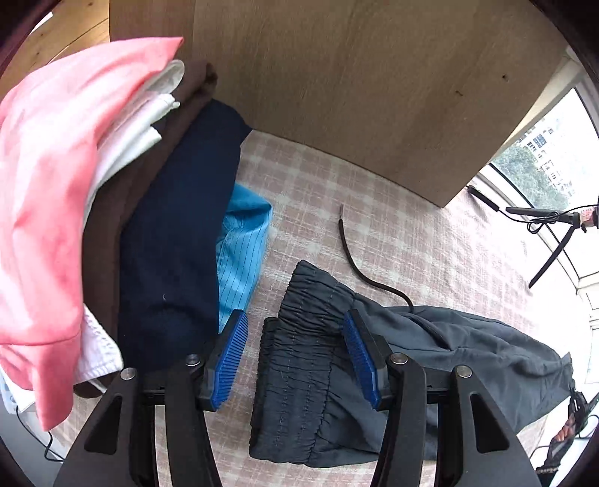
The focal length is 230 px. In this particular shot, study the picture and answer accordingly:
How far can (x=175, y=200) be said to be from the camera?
0.122 metres

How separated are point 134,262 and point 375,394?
0.427 feet

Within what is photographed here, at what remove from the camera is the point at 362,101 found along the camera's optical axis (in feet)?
0.647

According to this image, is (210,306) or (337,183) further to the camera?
(337,183)

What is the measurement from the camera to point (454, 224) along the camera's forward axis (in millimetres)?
279

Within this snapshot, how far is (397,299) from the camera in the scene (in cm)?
23.4

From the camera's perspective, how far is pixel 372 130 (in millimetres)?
223

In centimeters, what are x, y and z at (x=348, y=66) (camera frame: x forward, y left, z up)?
(16.8, -5.2, 18.5)

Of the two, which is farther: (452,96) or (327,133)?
(327,133)

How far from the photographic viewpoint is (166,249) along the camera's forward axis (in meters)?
0.114

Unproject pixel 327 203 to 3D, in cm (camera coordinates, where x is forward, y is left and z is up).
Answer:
(25.4, -3.5, 5.5)

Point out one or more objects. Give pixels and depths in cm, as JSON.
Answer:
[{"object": "pink checked cloth", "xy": [374, 225], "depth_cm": 25.6}, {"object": "wooden board", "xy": [356, 82], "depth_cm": 18.2}]

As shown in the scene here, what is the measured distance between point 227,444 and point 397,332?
209 millimetres

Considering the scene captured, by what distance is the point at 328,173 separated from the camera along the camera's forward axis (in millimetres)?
267

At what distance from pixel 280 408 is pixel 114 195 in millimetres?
185

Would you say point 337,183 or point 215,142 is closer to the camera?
point 215,142

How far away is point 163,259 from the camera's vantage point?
0.368 ft

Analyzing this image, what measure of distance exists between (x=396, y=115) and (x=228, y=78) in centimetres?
19.9
